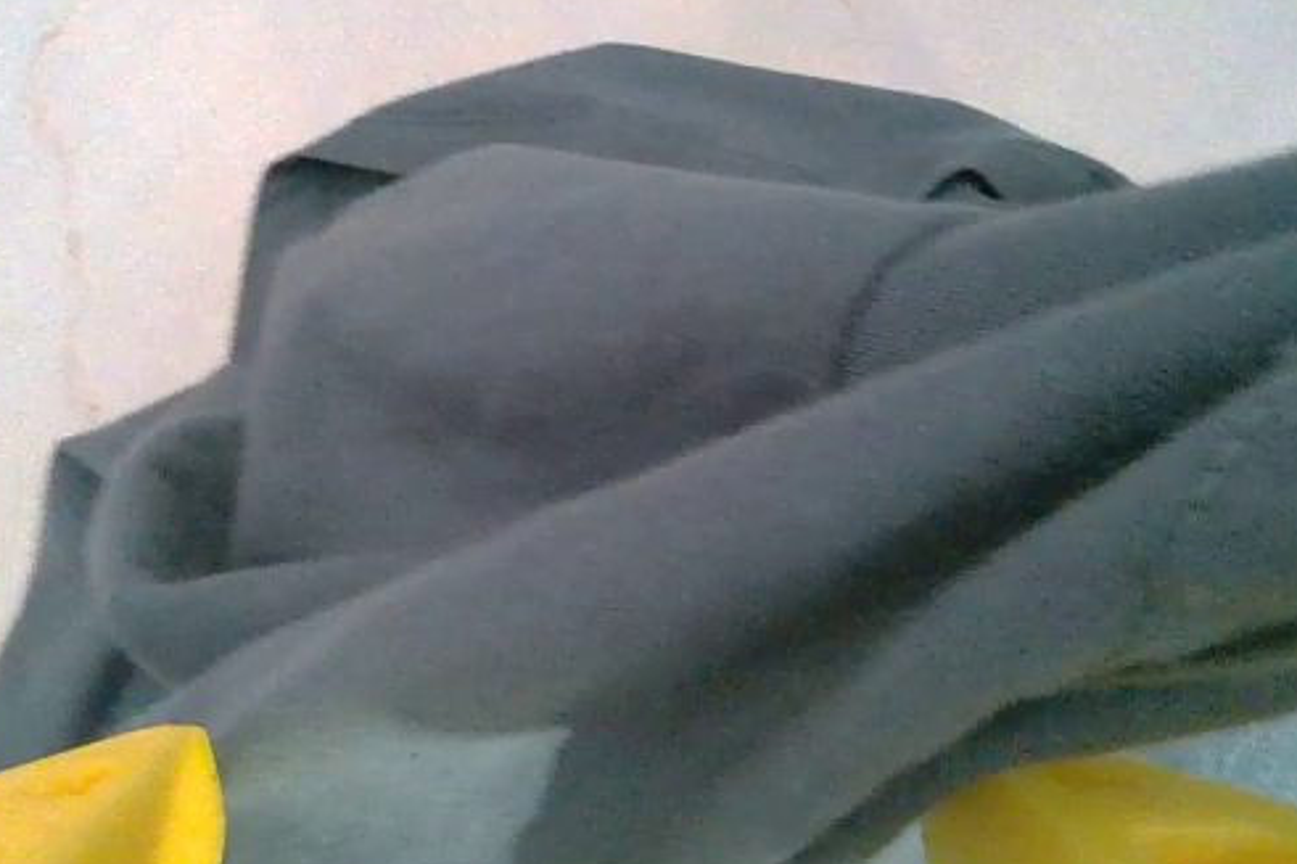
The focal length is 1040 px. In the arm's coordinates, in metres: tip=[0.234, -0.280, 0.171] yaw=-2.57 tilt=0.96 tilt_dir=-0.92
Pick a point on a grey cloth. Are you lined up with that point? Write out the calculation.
Grey cloth: pixel (709, 461)
Spot straight below the gripper: (573, 779)
Gap right in the picture ~ 0.014 m
Gap up in the picture ~ 0.024 m
Picture right, in the arm's axes = (cos(yaw), sin(yaw)) = (cos(-2.57), sin(-2.57)) = (-0.841, -0.541)
Picture up, in the arm's axes = (-sin(yaw), cos(yaw)) = (0.541, -0.841)
Move = gap right * picture right + gap up * picture up = 0.014 * (-0.841, -0.541) + 0.024 * (0.541, -0.841) = (0.001, -0.028) m
New position = tip + move = (0.234, -0.280) + (0.001, -0.028) = (0.235, -0.308) m
Length of the move = sqrt(0.001**2 + (-0.028)**2) = 0.028 m
Lined up (within 0.02 m)? 0.028 >= 0.02, so no
